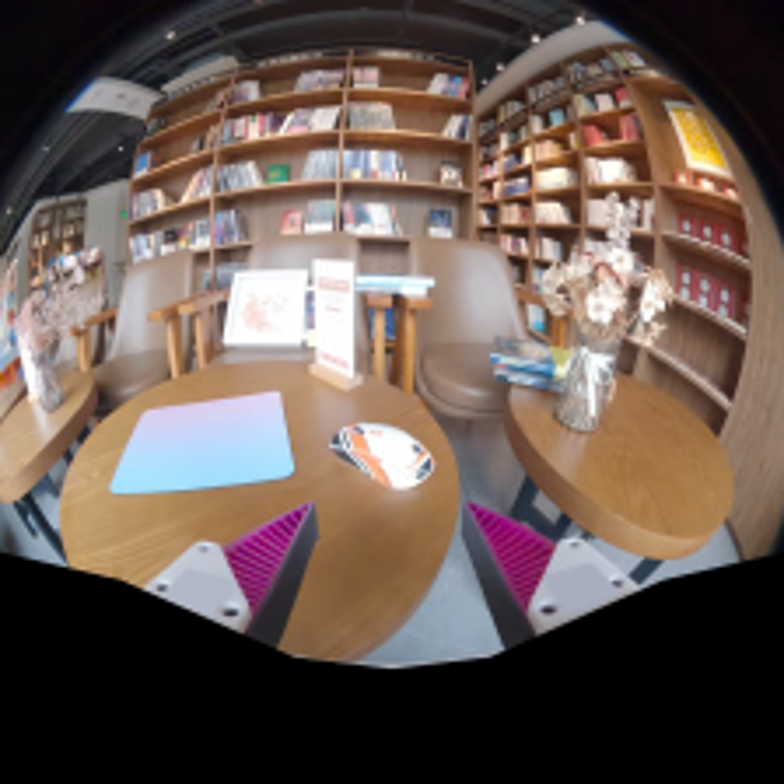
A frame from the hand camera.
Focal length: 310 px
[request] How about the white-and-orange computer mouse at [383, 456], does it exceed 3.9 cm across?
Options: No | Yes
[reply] Yes
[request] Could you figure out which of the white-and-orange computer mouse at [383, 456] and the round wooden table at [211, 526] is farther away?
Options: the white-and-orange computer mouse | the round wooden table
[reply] the white-and-orange computer mouse
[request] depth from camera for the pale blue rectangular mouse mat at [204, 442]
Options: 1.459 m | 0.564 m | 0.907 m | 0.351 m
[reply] 0.351 m
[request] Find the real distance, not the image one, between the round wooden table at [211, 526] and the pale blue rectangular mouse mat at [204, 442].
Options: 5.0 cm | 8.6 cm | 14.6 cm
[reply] 14.6 cm
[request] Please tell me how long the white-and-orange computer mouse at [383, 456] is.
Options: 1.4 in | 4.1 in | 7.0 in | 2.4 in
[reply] 4.1 in
